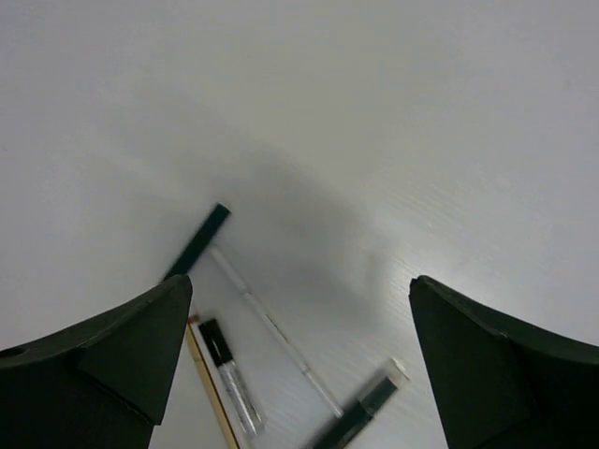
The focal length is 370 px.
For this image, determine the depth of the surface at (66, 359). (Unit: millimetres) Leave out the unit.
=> 72
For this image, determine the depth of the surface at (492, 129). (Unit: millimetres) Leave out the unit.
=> 266
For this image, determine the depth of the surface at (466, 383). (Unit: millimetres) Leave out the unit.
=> 99
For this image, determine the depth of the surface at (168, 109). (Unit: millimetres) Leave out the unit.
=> 287
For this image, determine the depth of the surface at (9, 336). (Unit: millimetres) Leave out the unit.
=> 291
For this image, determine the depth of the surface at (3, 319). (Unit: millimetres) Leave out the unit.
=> 292
